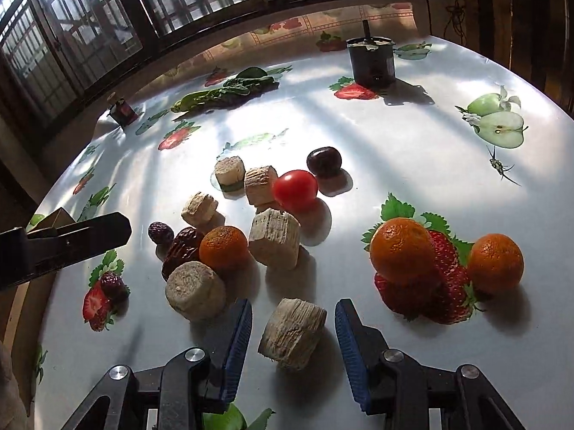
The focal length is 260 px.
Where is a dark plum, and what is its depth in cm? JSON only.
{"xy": [324, 160], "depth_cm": 18.4}
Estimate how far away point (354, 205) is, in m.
0.173
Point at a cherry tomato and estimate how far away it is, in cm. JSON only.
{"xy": [295, 189], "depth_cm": 16.6}
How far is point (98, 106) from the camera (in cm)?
106.6
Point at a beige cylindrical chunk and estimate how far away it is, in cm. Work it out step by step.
Pixel: (293, 338)
Endpoints: (268, 320), (317, 345)
Span in pixels = sqrt((317 - 268)^2 + (345 - 320)^2) = 55 px
Real span: about 2.5 cm
Distance from the camera = focal length * real span / span in pixels = 260 * 2.5 / 55 = 11.8 cm
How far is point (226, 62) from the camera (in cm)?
49.7
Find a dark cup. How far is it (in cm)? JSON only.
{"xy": [370, 59], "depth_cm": 25.0}
